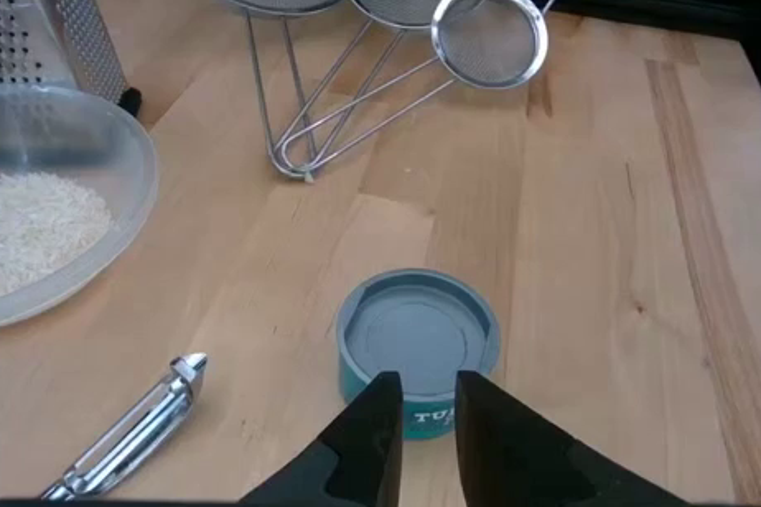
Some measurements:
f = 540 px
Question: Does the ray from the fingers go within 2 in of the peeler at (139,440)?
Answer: no

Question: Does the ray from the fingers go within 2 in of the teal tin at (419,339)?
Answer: yes

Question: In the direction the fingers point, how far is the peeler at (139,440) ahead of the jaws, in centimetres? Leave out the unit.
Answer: 7.3

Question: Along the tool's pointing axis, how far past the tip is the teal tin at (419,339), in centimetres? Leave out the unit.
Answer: 10.1

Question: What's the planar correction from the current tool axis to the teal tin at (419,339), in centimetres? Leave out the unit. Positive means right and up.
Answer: [0.7, -3.5]

